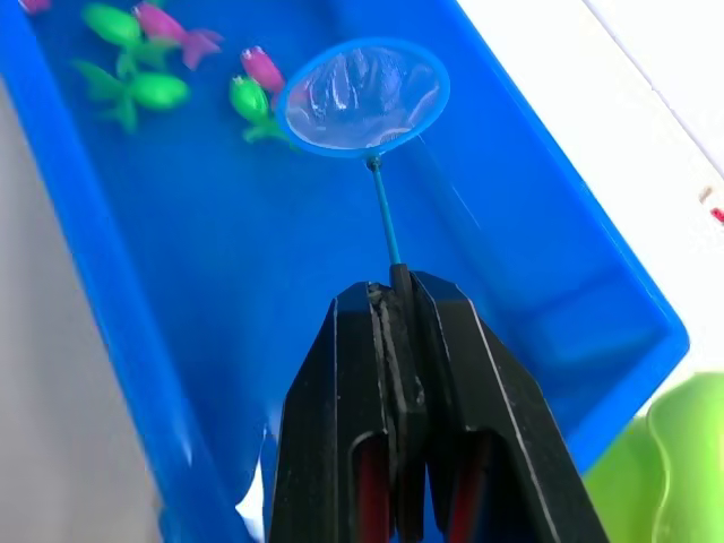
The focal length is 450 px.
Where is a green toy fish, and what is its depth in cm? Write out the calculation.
Pixel: (247, 96)
Edge pixels: (235, 78), (265, 137)
Span in pixels = √((265 − 235)² + (137 − 78)²) = 66 px
Actual span ≈ 2.9 cm
Depth = focal length × actual span ÷ span in pixels = 450 × 2.9 ÷ 66 = 19.8 cm
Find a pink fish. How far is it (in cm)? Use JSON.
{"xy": [197, 44], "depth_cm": 20.8}
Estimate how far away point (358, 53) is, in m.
0.193
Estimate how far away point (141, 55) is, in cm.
19.0
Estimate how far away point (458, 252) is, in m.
0.232
